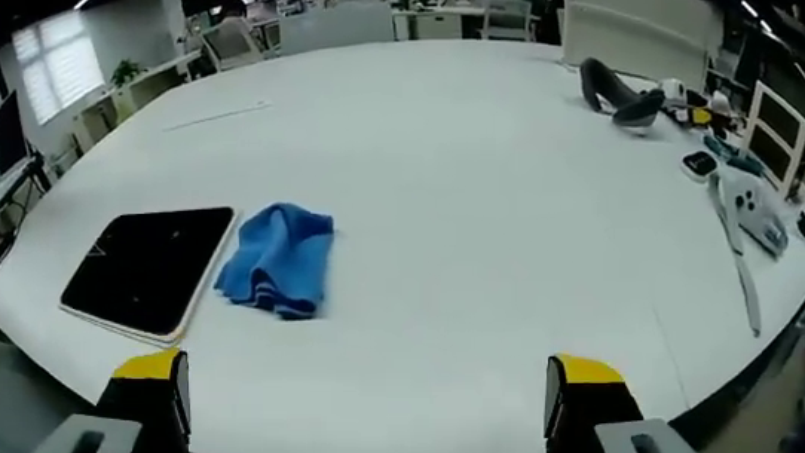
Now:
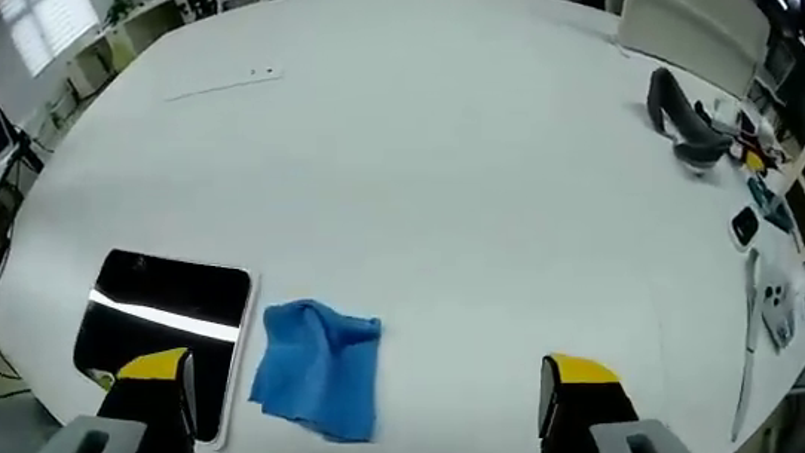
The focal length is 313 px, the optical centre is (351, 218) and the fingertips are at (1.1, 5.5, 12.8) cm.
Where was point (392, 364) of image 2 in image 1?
[344, 258]
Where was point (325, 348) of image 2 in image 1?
[283, 232]
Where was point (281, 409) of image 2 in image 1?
[240, 293]
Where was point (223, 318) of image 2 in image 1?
[204, 245]
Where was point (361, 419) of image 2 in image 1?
[311, 288]
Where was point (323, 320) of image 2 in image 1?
[285, 213]
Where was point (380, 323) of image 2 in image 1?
[333, 222]
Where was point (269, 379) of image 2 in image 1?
[233, 270]
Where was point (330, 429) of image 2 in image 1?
[281, 295]
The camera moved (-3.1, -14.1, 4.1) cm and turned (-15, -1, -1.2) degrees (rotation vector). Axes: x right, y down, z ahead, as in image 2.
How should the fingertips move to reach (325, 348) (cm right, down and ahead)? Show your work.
In image 1: (283, 232)
Lens distortion: small
Without the rotation = (283, 232) rotated by (15, 1, 1.2) degrees = (288, 148)
Disparity in y = 148 - 348 = -200 px
Pixels from centre = 148 - 218 = -70 px
Depth = (focal length × move down - pixels from centre × move ahead) / disparity = (313 × (-14.1) - (-70) × 4.1) / (-200) = (-4413.3 - (-287)) / (-200) = -4126.3 / (-200) = 20.6 cm
Right of the camera ≈ -1.8 cm
Down from the camera ≈ 9.2 cm
From the fingertips = (right, down, depth) - fingertips = (-1.8, 9.2, 20.6) - (1.1, 5.5, 12.8) = (-2.9, 3.7, 7.8) cm
Between the fingers? no
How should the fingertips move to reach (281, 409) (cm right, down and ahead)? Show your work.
In image 1: (240, 293)
Lens distortion: too large to triangulate
Depth ≈ 19.0 cm
Right of the camera ≈ -5.1 cm
Down from the camera ≈ 13.7 cm
From the fingertips = (right, down, depth) - fingertips = (-5.1, 13.7, 19.0) - (1.1, 5.5, 12.8) = (-6.2, 8.2, 6.2) cm
Between the fingers? no
